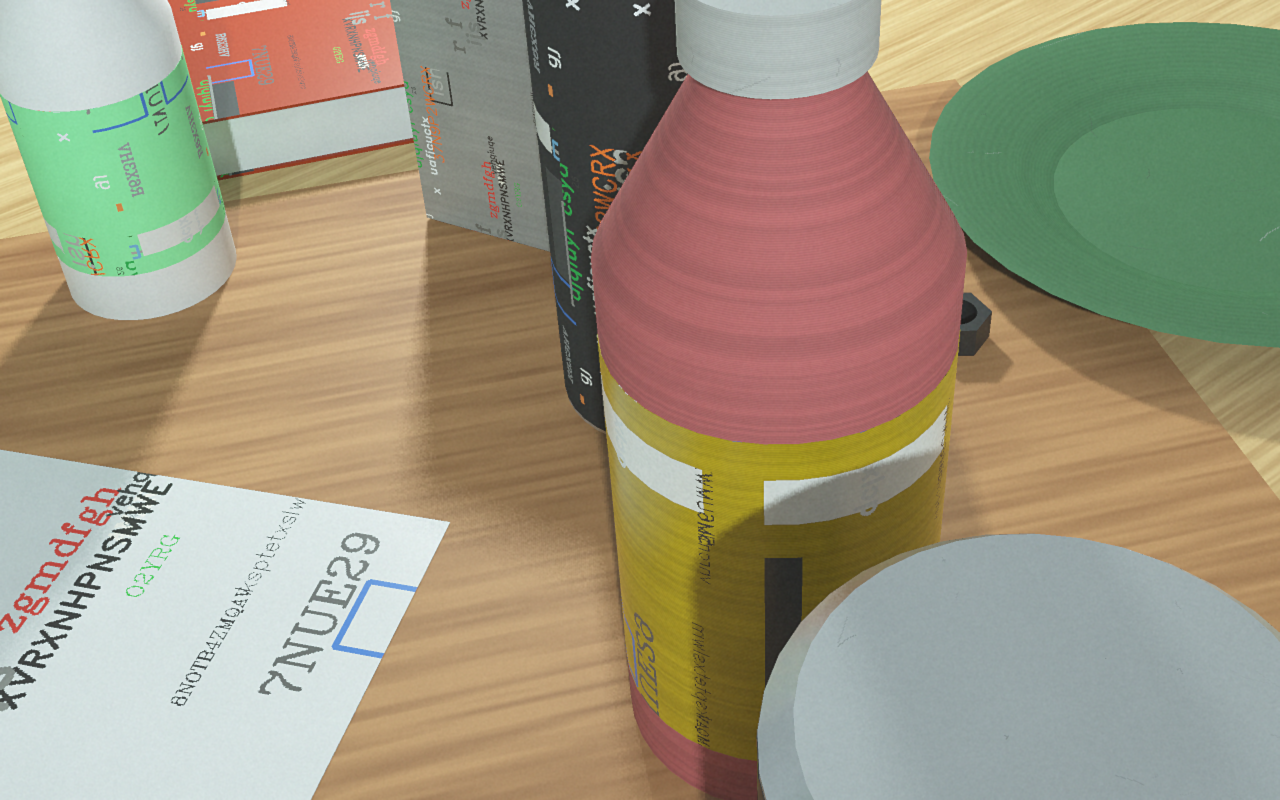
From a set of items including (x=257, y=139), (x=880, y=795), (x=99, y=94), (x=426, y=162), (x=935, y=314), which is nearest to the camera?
(x=880, y=795)

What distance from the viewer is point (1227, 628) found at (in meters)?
0.185

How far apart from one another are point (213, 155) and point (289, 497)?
0.503 ft

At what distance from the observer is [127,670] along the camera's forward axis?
349 mm

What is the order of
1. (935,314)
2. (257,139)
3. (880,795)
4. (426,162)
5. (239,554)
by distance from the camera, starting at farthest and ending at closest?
(257,139)
(426,162)
(239,554)
(935,314)
(880,795)

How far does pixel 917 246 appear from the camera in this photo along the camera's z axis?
0.803ft

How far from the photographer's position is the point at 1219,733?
0.174 metres

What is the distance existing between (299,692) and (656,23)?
15.8 cm

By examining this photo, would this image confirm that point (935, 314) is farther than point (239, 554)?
No

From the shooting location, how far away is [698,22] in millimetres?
227

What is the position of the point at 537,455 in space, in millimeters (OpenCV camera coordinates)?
(-25, 14, 395)

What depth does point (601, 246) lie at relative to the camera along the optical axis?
10.24 inches

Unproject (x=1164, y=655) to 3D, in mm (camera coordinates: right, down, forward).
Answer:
(60, 29, 182)

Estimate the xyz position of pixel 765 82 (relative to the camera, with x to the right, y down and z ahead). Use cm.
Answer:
(1.8, -4.5, 22.7)

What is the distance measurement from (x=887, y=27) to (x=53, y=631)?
1.113 ft

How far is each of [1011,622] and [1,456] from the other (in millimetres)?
298

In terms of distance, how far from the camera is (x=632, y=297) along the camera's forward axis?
0.249 meters

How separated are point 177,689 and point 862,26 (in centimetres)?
21.0

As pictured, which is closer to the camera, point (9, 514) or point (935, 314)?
point (935, 314)

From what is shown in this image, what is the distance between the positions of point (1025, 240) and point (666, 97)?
5.69 inches

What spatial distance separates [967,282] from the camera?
43.8cm

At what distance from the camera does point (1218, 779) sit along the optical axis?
170 mm
